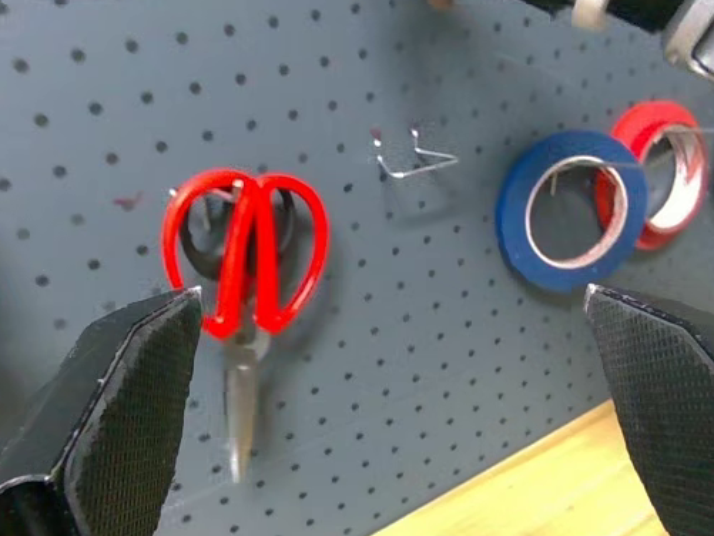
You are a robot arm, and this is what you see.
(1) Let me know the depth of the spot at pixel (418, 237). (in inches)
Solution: About 14.2 inches.
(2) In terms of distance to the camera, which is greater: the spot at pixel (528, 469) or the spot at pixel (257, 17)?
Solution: The spot at pixel (528, 469).
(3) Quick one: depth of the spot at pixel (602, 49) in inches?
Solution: Its depth is about 15.4 inches.
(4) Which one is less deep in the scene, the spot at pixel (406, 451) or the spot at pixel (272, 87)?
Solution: Pretty sure it's the spot at pixel (272, 87).
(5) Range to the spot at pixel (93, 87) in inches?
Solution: Looks like 10.1 inches.
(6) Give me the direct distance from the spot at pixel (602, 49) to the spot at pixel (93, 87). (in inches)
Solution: About 13.1 inches.
